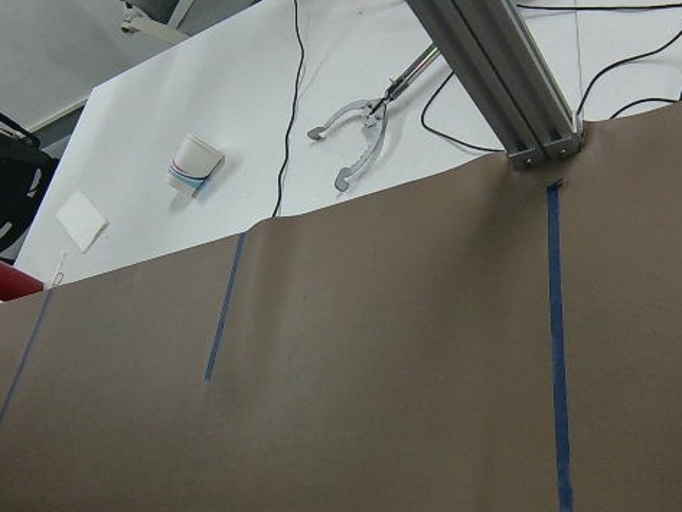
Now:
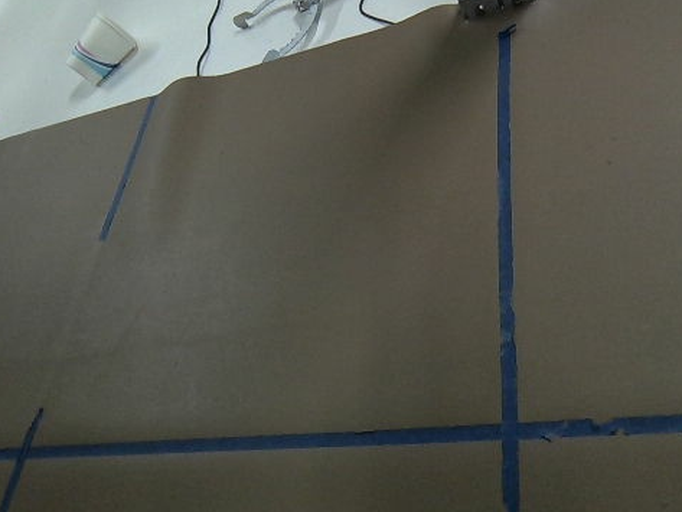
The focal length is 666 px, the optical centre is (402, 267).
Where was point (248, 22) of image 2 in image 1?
[321, 134]
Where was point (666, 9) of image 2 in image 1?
out of view
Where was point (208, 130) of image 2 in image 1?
[291, 273]
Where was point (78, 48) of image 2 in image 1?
[173, 167]
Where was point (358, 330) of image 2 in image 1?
[432, 493]
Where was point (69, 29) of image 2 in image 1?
[165, 136]
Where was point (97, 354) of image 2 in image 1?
[211, 495]
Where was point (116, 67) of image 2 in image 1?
[206, 178]
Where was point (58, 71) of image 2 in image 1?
[158, 183]
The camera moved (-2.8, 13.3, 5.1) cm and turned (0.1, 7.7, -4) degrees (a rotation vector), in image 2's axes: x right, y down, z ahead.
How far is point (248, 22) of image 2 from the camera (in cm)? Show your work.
Match in image 1: (321, 134)
Lens distortion: small
With the camera's turn undone = (321, 134) rotated by (-0.1, -7.7, 4) degrees = (238, 123)
Shift in y = 123 - 22 = 101 px
Pixels from centre = 123 - 267 = -144 px
Depth = (focal length * move down - pixels from centre * move ahead) / shift = (666 * 13.3 - (-144) * 5.1) / 101 = (8857.8 - (-734.4)) / 101 = 9592.2 / 101 = 95.0 cm
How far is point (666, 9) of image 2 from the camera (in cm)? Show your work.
Match in image 1: out of view, so can't triangulate
Estimated depth: about 50.9 cm
